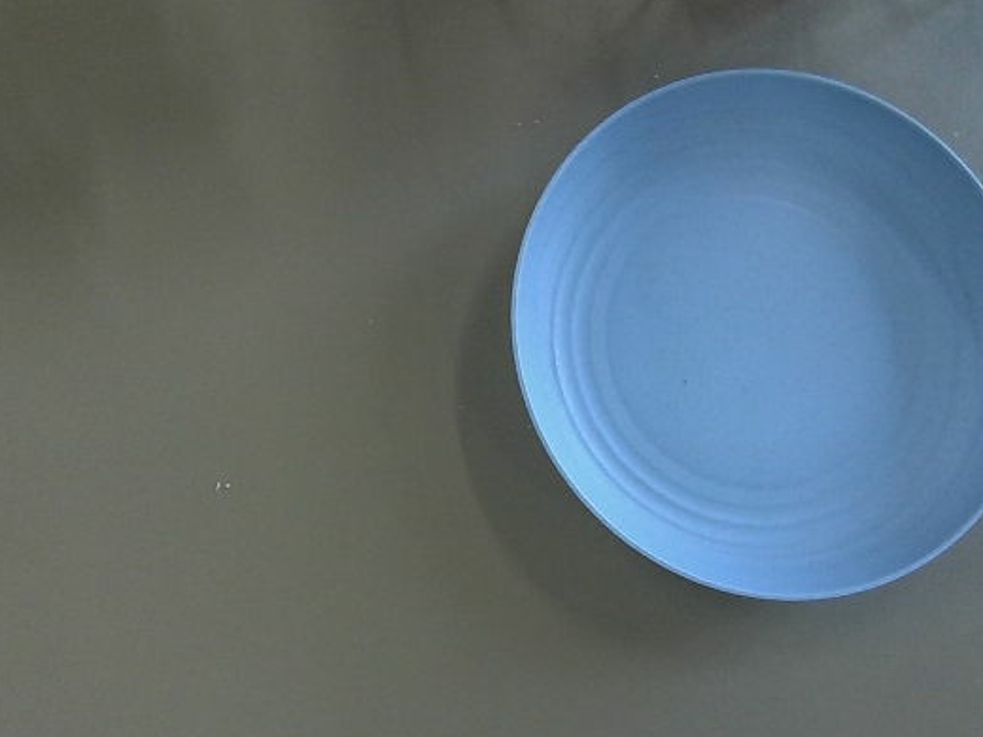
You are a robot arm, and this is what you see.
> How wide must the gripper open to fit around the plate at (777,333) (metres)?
0.227 metres.
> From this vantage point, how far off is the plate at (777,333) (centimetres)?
39.0 centimetres.
